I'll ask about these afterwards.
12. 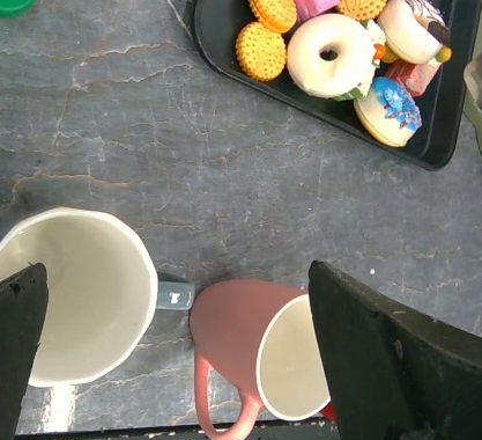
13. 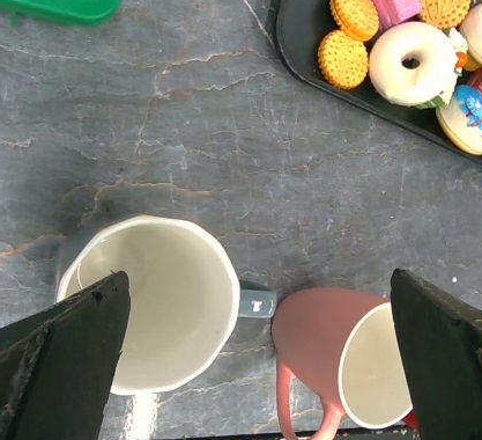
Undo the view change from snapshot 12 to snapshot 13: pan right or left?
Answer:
right
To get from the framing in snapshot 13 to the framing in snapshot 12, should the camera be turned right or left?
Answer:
right
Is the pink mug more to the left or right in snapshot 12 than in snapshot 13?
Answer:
left
